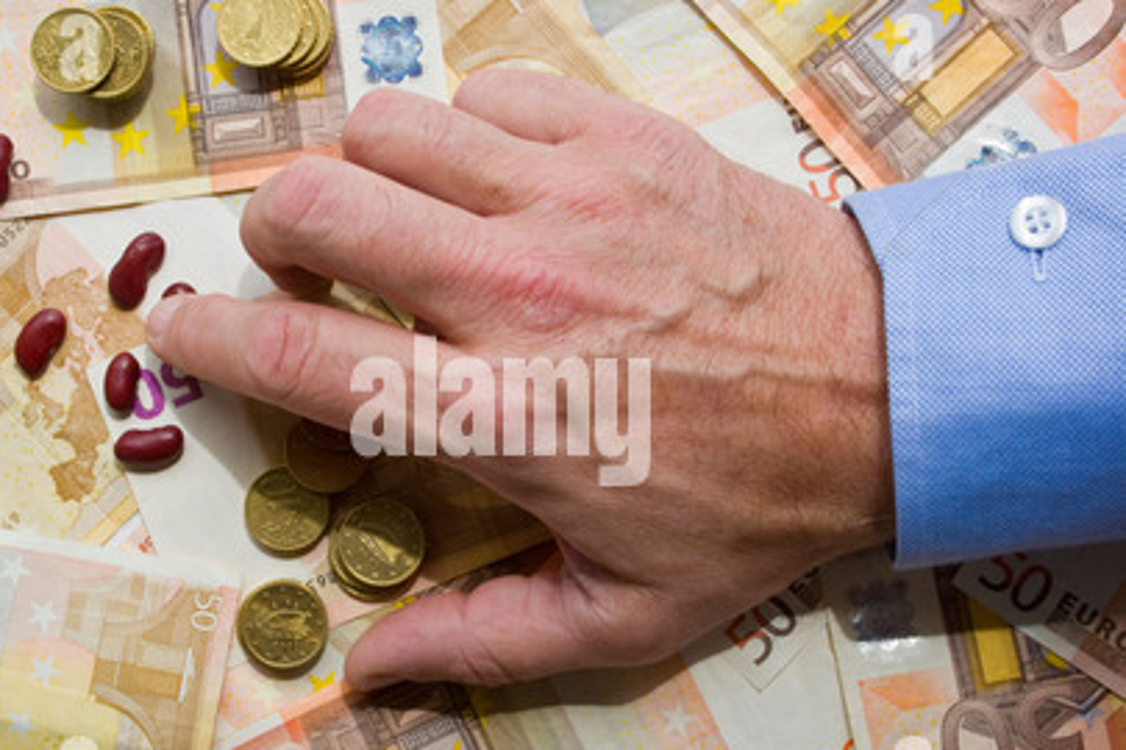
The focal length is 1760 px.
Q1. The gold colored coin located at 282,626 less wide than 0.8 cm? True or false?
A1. False

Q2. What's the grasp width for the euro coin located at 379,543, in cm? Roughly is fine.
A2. About 2 cm, judging by the image.

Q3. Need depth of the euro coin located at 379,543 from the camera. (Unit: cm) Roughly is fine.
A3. 38 cm or so.

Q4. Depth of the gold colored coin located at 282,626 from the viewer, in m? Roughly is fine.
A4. 0.39 m or so.

